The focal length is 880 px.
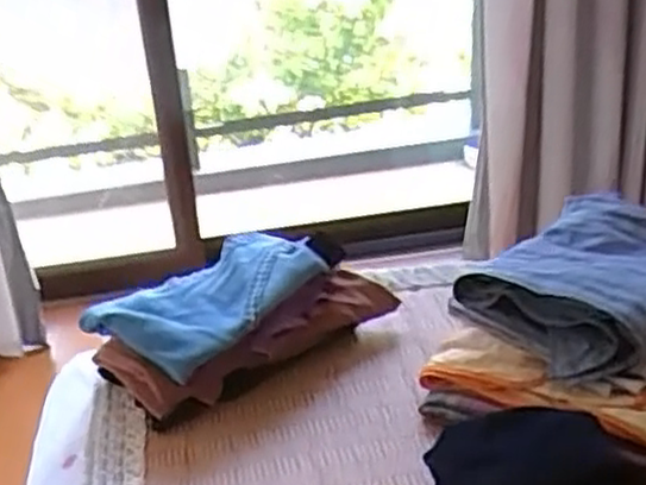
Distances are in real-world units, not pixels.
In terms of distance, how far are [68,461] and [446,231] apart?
74.46 inches

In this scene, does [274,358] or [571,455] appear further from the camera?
[274,358]

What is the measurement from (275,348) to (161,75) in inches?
67.82

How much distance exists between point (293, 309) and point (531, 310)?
24.9 centimetres

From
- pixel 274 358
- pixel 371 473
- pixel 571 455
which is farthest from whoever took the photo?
pixel 274 358

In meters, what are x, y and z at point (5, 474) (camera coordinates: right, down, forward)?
(-0.744, 0.546, 1.961)

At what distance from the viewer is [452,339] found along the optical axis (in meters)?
0.95

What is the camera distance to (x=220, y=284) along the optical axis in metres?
1.01

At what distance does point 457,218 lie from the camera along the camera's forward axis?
2767 mm

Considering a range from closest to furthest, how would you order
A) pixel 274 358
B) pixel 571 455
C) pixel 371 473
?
pixel 571 455 → pixel 371 473 → pixel 274 358

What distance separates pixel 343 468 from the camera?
32.94 inches

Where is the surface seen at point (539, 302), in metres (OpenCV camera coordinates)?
(0.210, 0.061, 0.901)

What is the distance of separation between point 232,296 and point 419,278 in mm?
301

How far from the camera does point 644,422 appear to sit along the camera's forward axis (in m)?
0.81

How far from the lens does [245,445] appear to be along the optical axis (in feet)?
2.88

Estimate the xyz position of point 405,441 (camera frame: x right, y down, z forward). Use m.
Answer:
(0.078, 0.191, 0.850)

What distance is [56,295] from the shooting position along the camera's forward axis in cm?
223.7

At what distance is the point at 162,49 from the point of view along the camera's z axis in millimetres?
2526

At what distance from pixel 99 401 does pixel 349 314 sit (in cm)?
30.9

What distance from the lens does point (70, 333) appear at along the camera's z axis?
2167 mm

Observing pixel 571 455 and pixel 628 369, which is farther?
pixel 628 369

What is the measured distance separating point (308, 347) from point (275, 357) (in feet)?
0.22

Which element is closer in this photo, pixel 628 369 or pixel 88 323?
pixel 628 369
